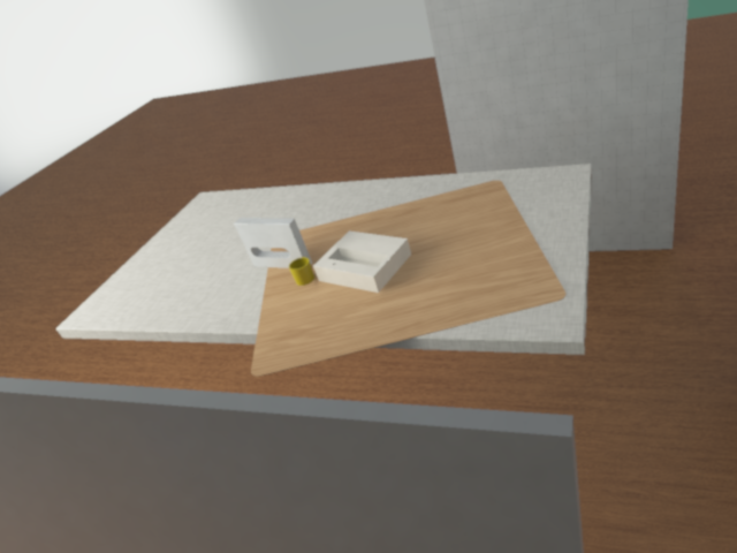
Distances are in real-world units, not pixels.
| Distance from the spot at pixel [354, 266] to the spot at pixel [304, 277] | 4.3 inches |
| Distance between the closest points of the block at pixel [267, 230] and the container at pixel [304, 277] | 0.6 inches |
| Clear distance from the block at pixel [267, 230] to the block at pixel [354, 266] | 2.0 inches |
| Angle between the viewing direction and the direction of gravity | 56 degrees |
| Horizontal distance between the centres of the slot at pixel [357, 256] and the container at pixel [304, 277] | 4.6 inches |
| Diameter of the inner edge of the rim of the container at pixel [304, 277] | 1.4 inches |
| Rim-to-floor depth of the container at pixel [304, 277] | 1.3 inches |
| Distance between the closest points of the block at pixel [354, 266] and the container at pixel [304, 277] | 0.5 inches |
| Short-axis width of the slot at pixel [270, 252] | 1.0 inches |
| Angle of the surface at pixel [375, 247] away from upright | 88 degrees |
